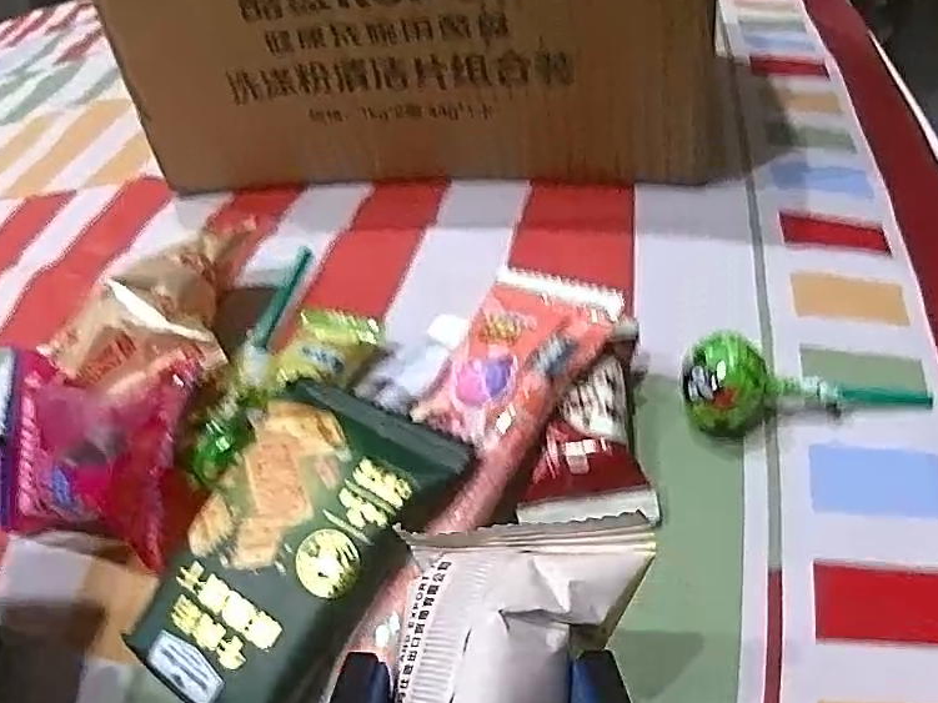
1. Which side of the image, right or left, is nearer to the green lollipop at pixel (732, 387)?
right
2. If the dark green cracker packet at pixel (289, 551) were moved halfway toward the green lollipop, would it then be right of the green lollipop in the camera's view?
no
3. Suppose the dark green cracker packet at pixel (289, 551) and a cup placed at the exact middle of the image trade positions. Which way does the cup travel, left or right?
left
